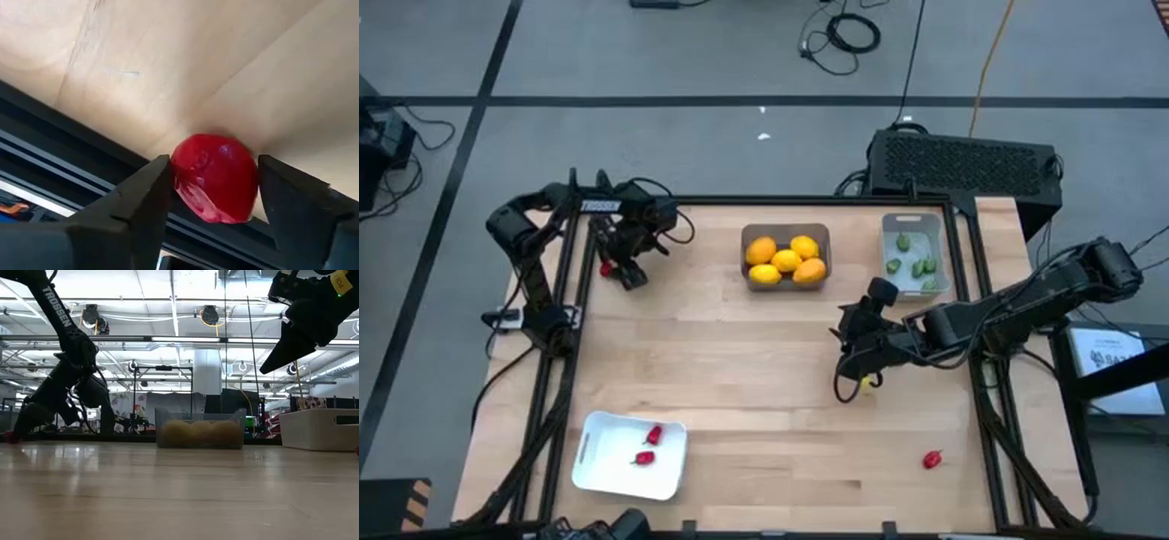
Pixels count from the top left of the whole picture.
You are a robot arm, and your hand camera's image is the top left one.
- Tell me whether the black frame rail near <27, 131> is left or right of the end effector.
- left
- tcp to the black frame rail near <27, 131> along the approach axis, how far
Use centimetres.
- approximately 1.0 centimetres
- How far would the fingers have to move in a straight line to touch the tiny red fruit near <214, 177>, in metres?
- approximately 0.012 metres
